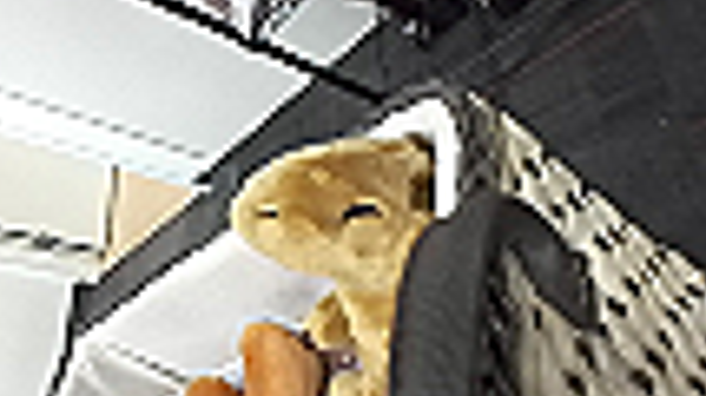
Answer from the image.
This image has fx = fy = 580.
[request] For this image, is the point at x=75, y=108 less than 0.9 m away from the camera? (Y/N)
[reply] N
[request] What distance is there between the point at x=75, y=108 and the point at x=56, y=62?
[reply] 0.22 m
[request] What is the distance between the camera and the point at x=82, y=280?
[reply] 3.23 m
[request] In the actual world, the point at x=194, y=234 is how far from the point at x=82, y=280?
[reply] 1.22 m
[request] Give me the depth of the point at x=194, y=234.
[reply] 2.44 m
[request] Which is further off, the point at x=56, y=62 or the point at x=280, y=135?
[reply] the point at x=280, y=135
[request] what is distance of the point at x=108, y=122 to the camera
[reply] 1.88 m
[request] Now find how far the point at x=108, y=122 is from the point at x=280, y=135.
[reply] 0.59 m
